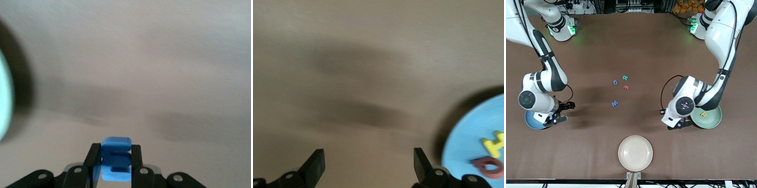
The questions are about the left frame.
I'd like to know which is nearer the camera: the small blue foam letter at pixel (116, 158) or the point at (4, 167). Answer in a sentence.
=> Of the two, the small blue foam letter at pixel (116, 158) and the point at (4, 167), the one nearest the camera is the small blue foam letter at pixel (116, 158).
Where along the depth axis is the point at (173, 5), counting from the camera? Answer in a sentence.
=> From the lens, the point at (173, 5) is about 19.2 centimeters away.
How far does the point at (106, 50) lie from the point of view of this shot? Answer in a sentence.
=> The distance from the camera to the point at (106, 50) comes out to 21.5 centimeters.
I'm checking: the point at (1, 47) further than 9 centimeters from the camera? (yes/no)
=> yes
what's the real distance the point at (173, 5) to the small blue foam letter at pixel (116, 158)
Answer in a sentence.
=> The actual distance between the point at (173, 5) and the small blue foam letter at pixel (116, 158) is close to 15.3 centimeters.
Estimate the distance between the camera and the point at (159, 126). Answer in a sentence.
=> The depth of the point at (159, 126) is 24.0 centimeters.
Could you estimate how far the point at (187, 134) is from the camera? Answer in a sentence.
=> The distance from the camera to the point at (187, 134) comes out to 24.0 centimeters.
What's the camera's distance to the point at (17, 78)? Answer in a sentence.
=> The picture puts the point at (17, 78) at a depth of 23.7 centimeters.
